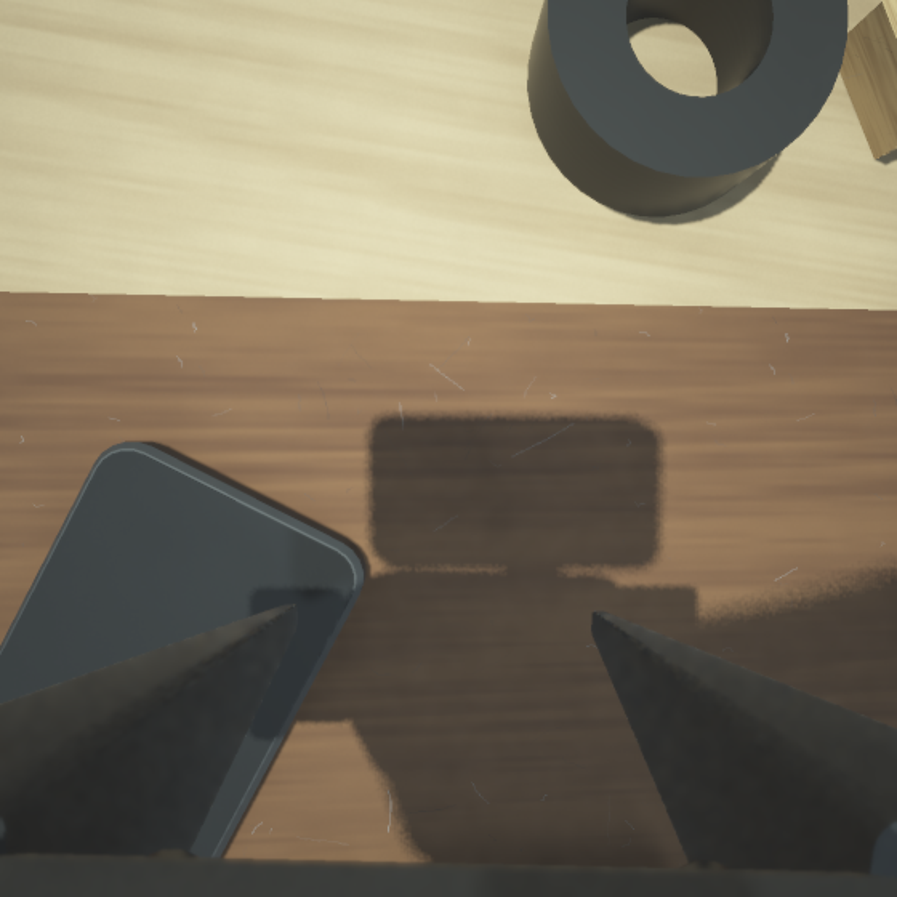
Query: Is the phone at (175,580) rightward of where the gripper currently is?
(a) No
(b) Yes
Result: (a) No
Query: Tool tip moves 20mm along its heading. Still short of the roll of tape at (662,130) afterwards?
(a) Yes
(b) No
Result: (b) No
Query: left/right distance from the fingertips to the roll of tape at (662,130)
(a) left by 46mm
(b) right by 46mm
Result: (b) right by 46mm
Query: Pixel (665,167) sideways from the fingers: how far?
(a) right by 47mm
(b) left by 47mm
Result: (a) right by 47mm
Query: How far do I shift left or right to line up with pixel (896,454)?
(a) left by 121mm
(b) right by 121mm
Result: (b) right by 121mm
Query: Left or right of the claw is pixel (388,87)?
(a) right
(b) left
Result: (b) left
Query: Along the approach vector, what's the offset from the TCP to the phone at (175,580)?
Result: 7mm
